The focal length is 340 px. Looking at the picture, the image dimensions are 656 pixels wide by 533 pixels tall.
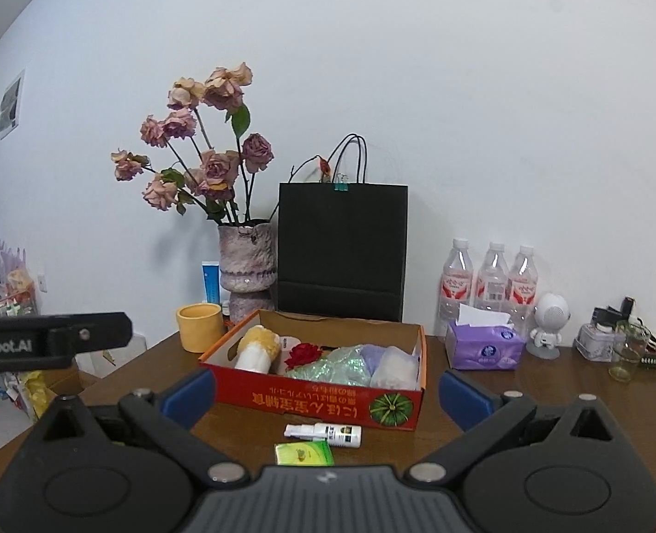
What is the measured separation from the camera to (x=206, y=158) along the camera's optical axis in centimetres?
59.3

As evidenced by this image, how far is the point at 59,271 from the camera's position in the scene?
1171 millimetres

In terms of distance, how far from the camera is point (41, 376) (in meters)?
1.038

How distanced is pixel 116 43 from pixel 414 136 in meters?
1.073

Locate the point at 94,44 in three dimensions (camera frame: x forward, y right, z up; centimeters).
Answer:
(87.9, -88.6, 87.5)

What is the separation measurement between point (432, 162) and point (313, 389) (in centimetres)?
51.4

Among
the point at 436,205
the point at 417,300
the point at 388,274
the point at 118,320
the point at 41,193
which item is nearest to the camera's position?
the point at 118,320

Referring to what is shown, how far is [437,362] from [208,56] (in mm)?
938

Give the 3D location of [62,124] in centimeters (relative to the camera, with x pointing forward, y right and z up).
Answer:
(100.2, -108.2, 60.7)

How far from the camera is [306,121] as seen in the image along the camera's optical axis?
29.02 inches

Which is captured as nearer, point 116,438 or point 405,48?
point 116,438

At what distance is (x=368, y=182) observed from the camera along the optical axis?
0.729 m

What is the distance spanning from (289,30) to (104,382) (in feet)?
2.853

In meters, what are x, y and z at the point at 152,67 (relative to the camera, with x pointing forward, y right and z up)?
(0.825, -0.532, 0.622)

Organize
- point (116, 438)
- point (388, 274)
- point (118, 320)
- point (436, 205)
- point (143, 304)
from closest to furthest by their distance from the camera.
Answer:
point (116, 438), point (118, 320), point (388, 274), point (436, 205), point (143, 304)

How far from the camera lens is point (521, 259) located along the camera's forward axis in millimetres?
634

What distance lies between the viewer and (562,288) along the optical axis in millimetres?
641

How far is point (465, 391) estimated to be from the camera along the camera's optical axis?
0.104 meters

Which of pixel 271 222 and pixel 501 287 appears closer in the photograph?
pixel 501 287

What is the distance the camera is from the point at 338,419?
0.443 m

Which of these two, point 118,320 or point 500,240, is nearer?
point 118,320

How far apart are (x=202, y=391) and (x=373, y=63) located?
75.5 cm

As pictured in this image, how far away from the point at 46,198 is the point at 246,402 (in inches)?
55.05
